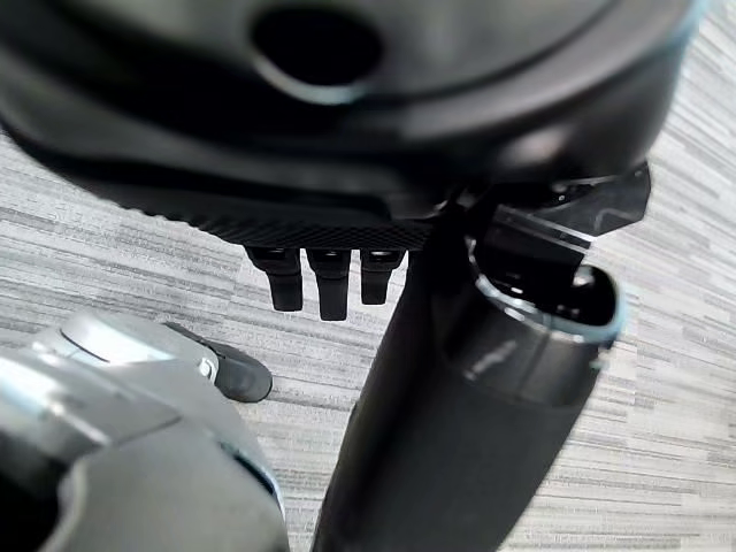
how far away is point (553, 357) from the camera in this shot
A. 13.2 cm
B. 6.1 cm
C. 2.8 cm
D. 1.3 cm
B. 6.1 cm
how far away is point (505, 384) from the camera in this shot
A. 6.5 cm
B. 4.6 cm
A. 6.5 cm
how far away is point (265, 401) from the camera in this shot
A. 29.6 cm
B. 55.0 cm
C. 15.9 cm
B. 55.0 cm
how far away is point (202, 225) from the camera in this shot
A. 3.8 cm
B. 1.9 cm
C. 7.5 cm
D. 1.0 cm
C. 7.5 cm
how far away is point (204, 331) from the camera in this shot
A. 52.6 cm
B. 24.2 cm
A. 52.6 cm
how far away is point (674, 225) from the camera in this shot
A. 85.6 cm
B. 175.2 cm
A. 85.6 cm
